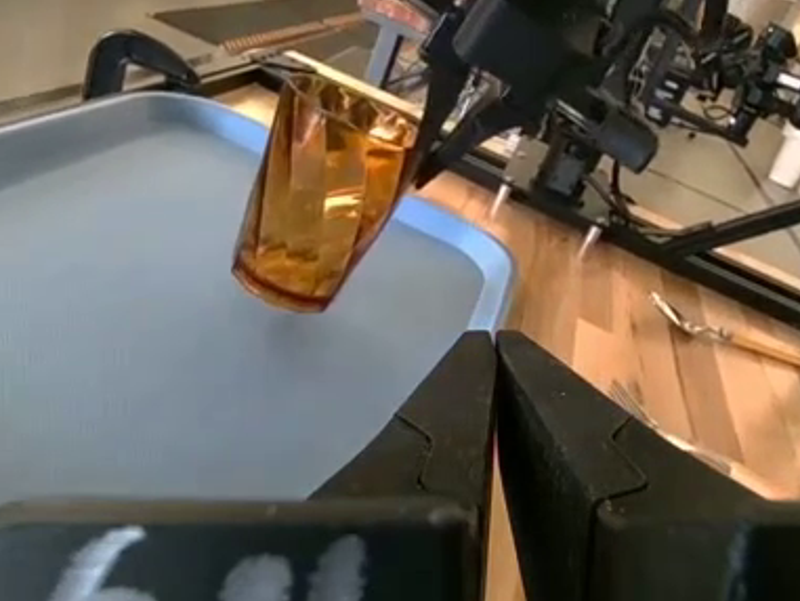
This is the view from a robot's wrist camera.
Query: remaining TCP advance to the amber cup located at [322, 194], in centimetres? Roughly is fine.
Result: Around 25 cm forward.
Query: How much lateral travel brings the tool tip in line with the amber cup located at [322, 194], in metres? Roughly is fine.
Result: Looks like 0.07 m left.
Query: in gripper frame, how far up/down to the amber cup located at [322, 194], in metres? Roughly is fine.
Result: Move the gripper 0.04 m down.
